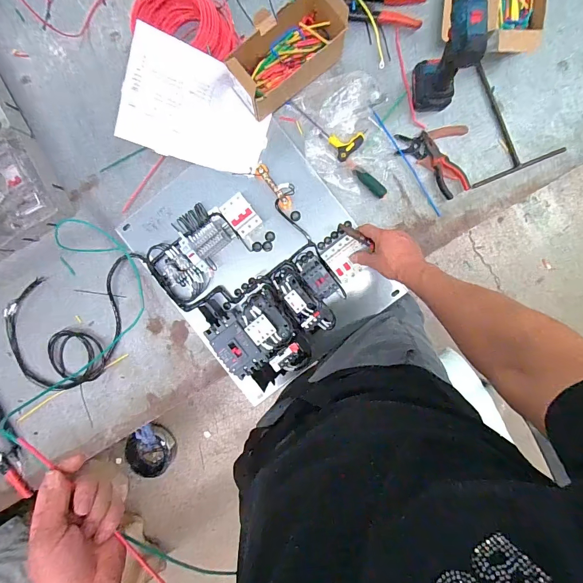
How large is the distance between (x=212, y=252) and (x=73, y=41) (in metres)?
0.57

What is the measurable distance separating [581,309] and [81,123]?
64.45 inches

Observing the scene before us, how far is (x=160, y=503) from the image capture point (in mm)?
1402

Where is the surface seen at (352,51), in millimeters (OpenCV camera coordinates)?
(131, -518, 751)

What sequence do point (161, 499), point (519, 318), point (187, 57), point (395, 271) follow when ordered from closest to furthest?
point (519, 318) < point (395, 271) < point (187, 57) < point (161, 499)

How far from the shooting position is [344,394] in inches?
18.26

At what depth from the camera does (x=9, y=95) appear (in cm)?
76.6

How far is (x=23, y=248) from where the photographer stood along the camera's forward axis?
780 mm

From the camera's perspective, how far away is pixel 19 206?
2.375ft

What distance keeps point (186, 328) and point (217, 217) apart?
0.26 metres

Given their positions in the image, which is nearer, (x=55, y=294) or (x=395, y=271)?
(x=395, y=271)

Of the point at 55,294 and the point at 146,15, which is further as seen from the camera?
the point at 55,294

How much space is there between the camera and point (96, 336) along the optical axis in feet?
2.59

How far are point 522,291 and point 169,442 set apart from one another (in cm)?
147.9

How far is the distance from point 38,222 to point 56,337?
255 millimetres

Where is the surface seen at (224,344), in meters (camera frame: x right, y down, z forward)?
(-0.135, 0.108, 0.705)

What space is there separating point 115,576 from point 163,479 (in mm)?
1194

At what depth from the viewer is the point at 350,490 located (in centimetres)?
30.0

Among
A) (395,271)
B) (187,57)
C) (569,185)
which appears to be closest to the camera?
(395,271)

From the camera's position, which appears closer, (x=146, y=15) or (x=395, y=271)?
(x=395, y=271)

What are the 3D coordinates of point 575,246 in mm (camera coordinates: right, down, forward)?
(1030, -163, 1264)

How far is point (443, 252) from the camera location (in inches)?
52.00

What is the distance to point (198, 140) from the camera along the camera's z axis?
739 millimetres
